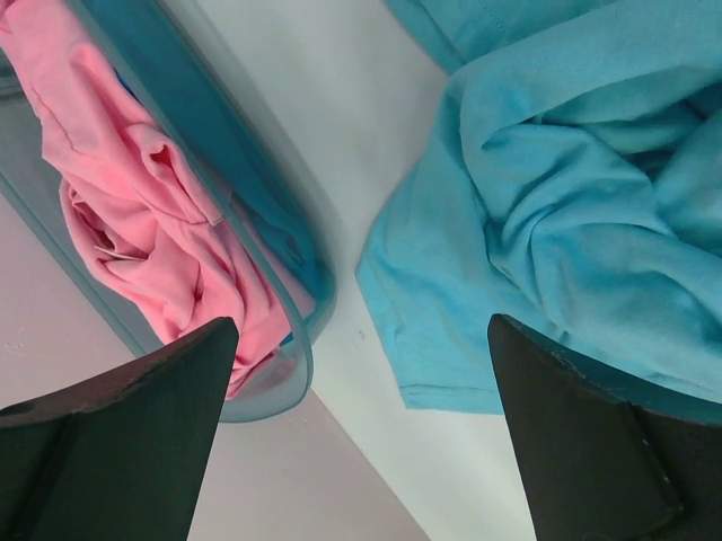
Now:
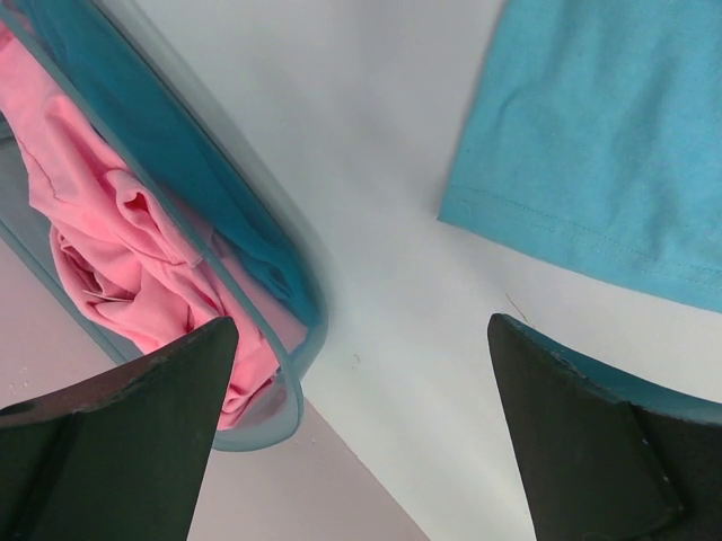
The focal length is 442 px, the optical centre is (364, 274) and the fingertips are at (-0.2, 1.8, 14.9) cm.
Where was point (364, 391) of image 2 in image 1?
[365, 369]
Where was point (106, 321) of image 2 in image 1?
[115, 280]
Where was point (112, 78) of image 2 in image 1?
[139, 32]
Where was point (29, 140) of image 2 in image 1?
[46, 91]
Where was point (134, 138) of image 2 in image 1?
[160, 93]
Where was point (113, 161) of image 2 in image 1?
[137, 115]
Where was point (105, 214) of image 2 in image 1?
[125, 169]
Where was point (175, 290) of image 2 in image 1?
[190, 251]
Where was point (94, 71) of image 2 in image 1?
[121, 23]
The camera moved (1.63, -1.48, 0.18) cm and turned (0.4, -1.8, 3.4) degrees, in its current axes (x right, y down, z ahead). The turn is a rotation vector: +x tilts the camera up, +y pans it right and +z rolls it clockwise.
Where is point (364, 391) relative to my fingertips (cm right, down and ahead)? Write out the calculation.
Same point in image 1: (365, 369)
Lens distortion: small
Without the rotation = (365, 369) rotated by (-0.4, 1.8, -3.4) degrees = (385, 372)
Parallax in x = 385 - 364 = 21 px
Pixels from centre = 385 - 364 = 21 px
Depth = (focal length * move right - pixels from centre * move ahead) / parallax = (442 * 1.63 - 21 * 0.18) / 21 = (720.46 - 3.78) / 21 = 716.68 / 21 = 34.1 cm
Right of the camera = (x - centre x) * depth / focal length = (364 - 364) * 34.1 / 442 = 0.0 cm
Down from the camera = (y - centre y) * depth / focal length = (391 - 274) * 34.1 / 442 = 9.0 cm
From the fingertips = (right, down, depth) - fingertips = (0.0, 9.0, 34.1) - (-0.2, 1.8, 14.9) = (0.2, 7.2, 19.2) cm
Between the fingers? no
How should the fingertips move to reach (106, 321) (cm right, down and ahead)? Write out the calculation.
Same point in image 1: (115, 280)
Lens distortion: small
Without the rotation = (115, 280) rotated by (-0.4, 1.8, -3.4) degrees = (134, 297)
Parallax in x = 134 - 106 = 28 px
Pixels from centre = 134 - 364 = -230 px
Depth = (focal length * move right - pixels from centre * move ahead) / parallax = (442 * 1.63 - (-230) * 0.18) / 28 = (720.46 - (-41.4)) / 28 = 761.86 / 28 = 27.2 cm
Right of the camera ~ -16.1 cm
Down from the camera ~ 3.0 cm
From the fingertips = (right, down, depth) - fingertips = (-16.1, 3.0, 27.2) - (-0.2, 1.8, 14.9) = (-15.9, 1.2, 12.3) cm
Between the fingers? no
